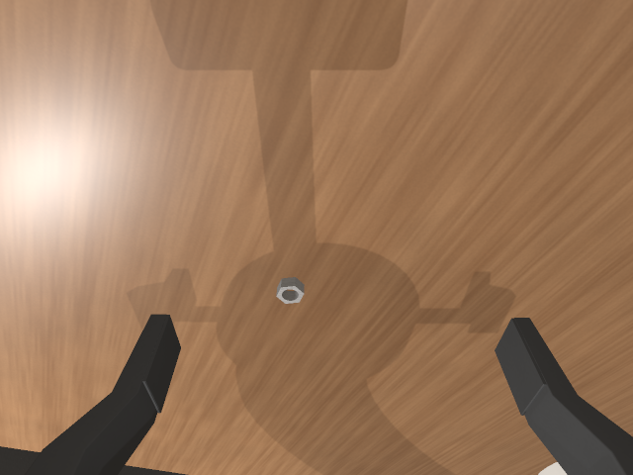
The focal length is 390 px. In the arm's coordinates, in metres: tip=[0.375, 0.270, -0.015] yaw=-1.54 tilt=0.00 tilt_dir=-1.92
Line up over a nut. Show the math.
Nut: pixel (290, 294)
Going straight down, the gripper lands at: (336, 272)
Error right in the image: about -0.018 m
Error up in the image: about -0.010 m
Image right, in the arm's axes = (cos(yaw), sin(yaw)) = (cos(-1.54), sin(-1.54)) = (0.031, -1.000)
Image up, in the arm's axes = (-sin(yaw), cos(yaw)) = (1.000, 0.031)
Move = error right * image right + error up * image up = -0.018 * (0.031, -1.000) + (-0.010) * (1.000, 0.031) = (-0.011, 0.018) m
New position = tip + move = (0.375, 0.270) + (-0.011, 0.018) = (0.364, 0.288) m
Length of the move = sqrt((-0.011)^2 + 0.018^2) = 0.021 m
Lined up before moving (within 0.02 m)? 0.021 >= 0.02, so no
